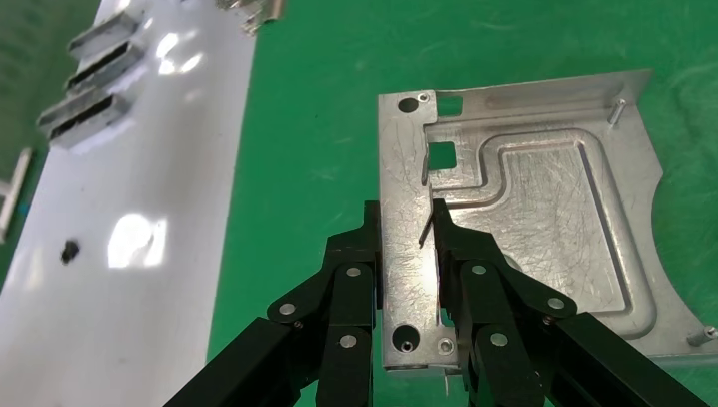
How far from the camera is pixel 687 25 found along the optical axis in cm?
20.5

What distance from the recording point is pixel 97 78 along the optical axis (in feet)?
1.706

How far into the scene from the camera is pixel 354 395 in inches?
3.22

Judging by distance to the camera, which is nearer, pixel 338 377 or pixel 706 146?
pixel 338 377

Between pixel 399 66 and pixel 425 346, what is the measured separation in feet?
0.613

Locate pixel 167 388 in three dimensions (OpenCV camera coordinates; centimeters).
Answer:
(-14.3, 13.9, 33.0)

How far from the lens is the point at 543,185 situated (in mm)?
176

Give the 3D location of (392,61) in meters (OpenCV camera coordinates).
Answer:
(0.021, -0.089, 0.273)

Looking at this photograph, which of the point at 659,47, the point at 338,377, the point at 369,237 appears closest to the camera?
the point at 338,377

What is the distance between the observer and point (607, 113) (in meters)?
0.184

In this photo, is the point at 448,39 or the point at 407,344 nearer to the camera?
the point at 407,344

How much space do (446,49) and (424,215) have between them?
5.70 inches

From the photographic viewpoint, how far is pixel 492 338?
0.093 meters

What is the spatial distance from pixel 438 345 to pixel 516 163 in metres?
0.089

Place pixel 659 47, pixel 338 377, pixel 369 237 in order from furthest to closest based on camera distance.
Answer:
pixel 659 47 > pixel 369 237 > pixel 338 377

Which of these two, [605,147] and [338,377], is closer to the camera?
[338,377]

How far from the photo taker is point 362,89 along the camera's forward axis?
274 mm

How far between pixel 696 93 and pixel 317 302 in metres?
0.199

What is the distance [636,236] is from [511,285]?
8.2 cm

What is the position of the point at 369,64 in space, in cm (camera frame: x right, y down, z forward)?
(0.7, -8.9, 28.0)

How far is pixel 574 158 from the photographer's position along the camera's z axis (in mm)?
179

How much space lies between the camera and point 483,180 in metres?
0.181
